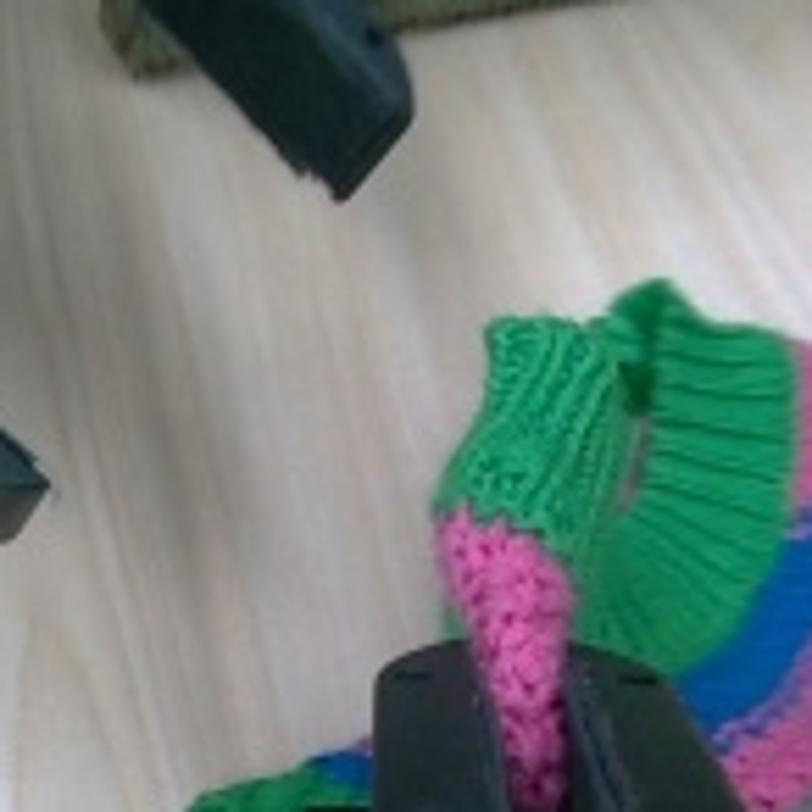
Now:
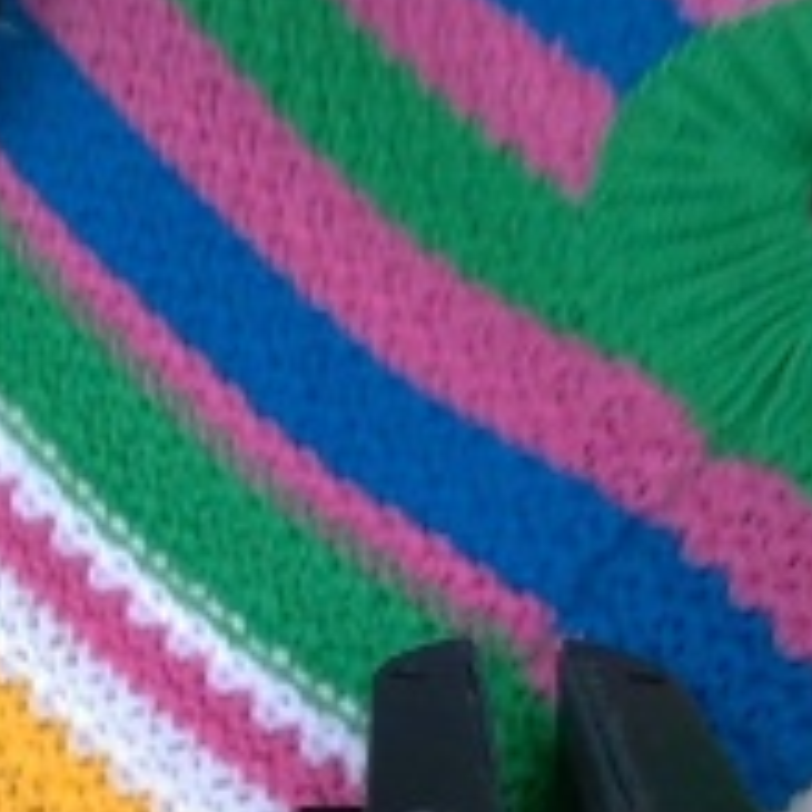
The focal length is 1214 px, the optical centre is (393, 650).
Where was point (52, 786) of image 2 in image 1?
out of view
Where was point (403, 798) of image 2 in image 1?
on the gripper
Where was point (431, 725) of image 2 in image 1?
on the gripper
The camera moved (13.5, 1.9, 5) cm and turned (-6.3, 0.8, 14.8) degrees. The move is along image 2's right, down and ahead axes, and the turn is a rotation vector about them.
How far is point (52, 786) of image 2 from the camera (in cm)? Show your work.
In image 1: out of view, so can't triangulate
Depth ~ 10.3 cm
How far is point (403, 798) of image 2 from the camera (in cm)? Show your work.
In image 1: it moves with the camera, so can't triangulate
Depth ~ 7.8 cm
